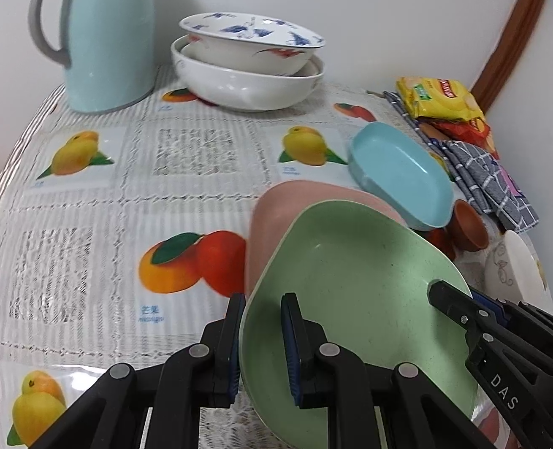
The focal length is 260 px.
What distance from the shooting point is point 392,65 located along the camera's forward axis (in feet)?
1.456

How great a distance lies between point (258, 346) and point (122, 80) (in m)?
0.308

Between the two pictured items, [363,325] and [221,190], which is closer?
[363,325]

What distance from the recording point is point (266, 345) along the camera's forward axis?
11.2 centimetres

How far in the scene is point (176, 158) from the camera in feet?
0.739

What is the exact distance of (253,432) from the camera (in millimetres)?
120

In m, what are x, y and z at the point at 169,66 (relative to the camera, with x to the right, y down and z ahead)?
(-0.169, -0.260, 0.340)

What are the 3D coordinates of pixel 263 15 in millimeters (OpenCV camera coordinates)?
(-15, -338, 319)

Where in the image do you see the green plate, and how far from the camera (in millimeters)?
[355, 300], 148 millimeters

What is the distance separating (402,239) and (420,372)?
10.9 centimetres

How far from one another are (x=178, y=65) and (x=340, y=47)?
1.063 ft

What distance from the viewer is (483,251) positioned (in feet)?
0.919

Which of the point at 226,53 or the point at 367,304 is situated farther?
the point at 226,53

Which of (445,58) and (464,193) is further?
(445,58)

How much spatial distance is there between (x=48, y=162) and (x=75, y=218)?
9.6cm

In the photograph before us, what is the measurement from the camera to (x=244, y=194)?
0.718ft

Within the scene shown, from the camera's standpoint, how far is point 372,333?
0.139 meters

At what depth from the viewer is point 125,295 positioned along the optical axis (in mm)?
147
